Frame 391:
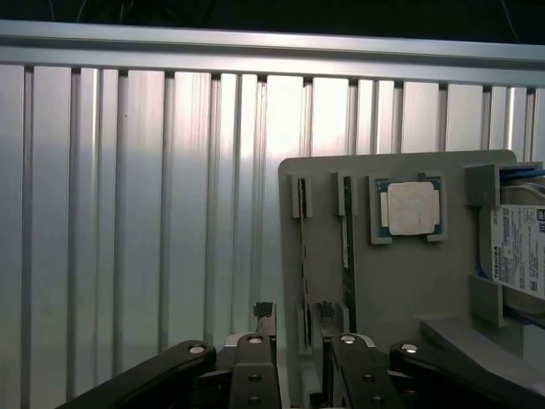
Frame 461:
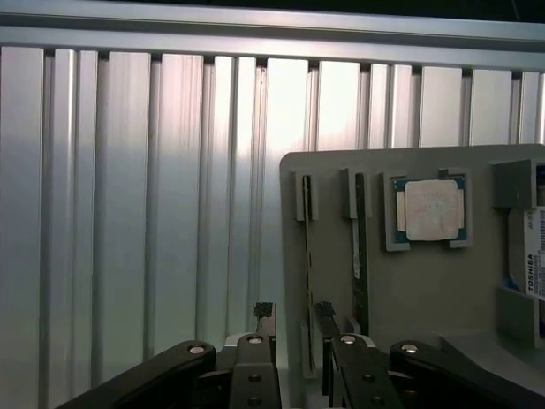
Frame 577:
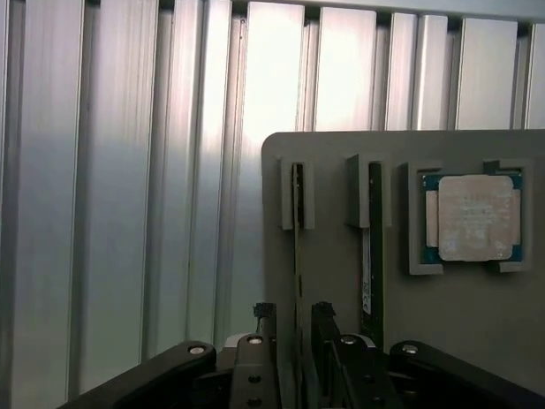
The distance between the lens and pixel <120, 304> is 0.191 metres.
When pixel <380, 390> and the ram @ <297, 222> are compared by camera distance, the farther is the ram @ <297, 222>.
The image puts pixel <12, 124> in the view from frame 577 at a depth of 0.191 metres.
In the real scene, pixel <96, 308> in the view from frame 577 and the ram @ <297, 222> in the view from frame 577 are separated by 0.123 metres, point to point.
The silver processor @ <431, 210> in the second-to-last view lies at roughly 0.247 metres from the camera.
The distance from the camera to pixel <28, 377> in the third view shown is 0.191 metres.
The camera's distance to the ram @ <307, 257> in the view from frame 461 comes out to 0.255 metres.
